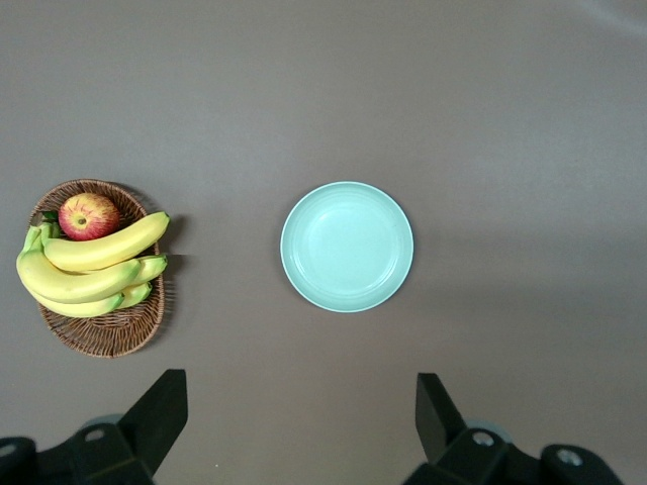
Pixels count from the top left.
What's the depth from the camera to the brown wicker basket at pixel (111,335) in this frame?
24.9 inches.
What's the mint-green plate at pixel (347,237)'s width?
7.8 inches.
